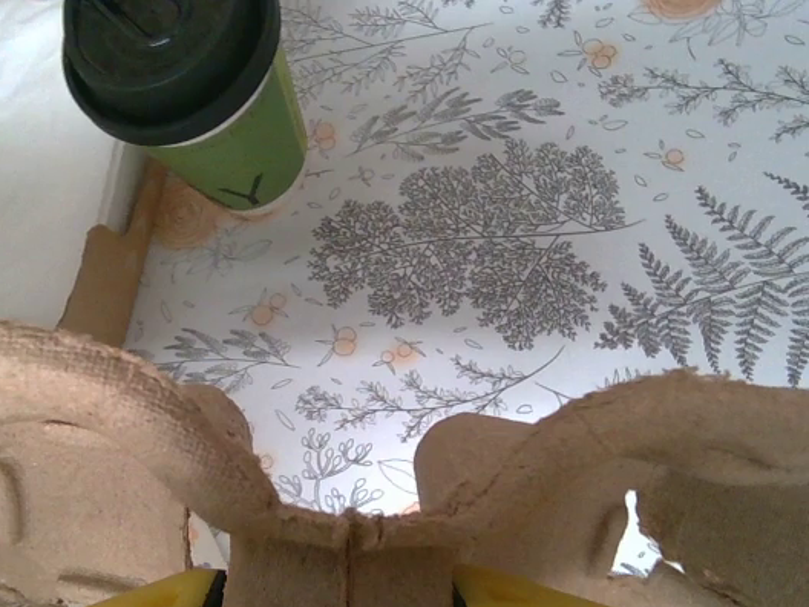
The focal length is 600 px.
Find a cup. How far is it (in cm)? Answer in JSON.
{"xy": [184, 78], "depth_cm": 20.9}
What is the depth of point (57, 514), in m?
0.104
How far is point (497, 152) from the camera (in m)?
0.305
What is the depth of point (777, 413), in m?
0.071
